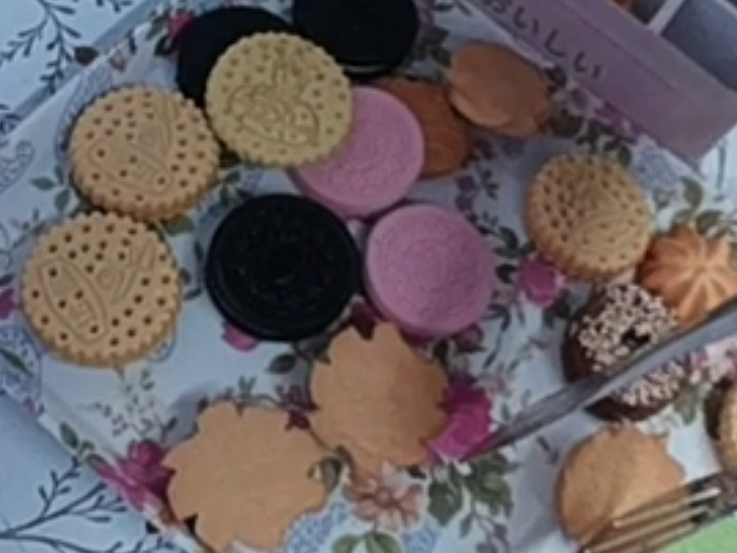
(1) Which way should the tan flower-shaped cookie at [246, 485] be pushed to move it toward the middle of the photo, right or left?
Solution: right
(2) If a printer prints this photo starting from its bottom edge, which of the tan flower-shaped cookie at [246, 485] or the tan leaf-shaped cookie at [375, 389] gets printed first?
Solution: the tan flower-shaped cookie
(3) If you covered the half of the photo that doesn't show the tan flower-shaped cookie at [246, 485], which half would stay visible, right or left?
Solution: left
